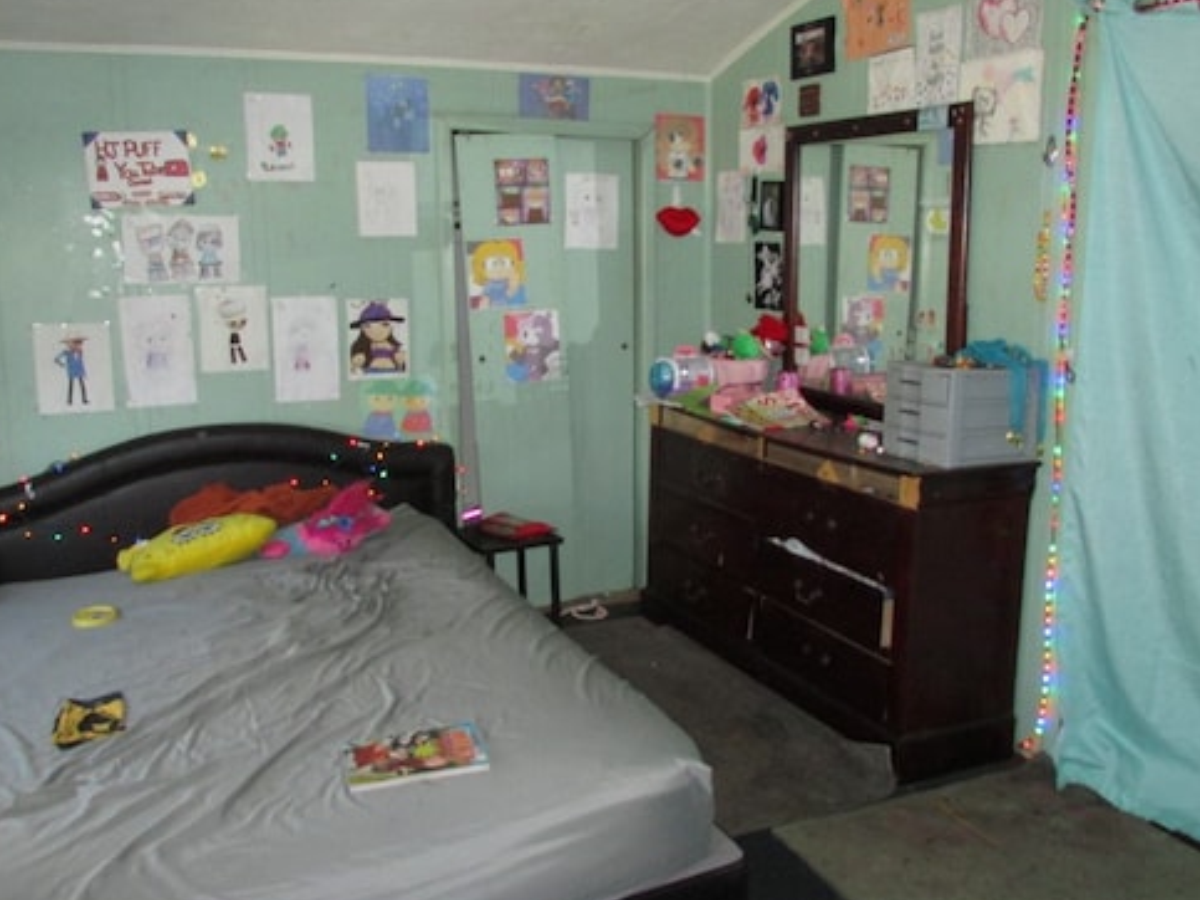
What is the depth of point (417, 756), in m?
2.160
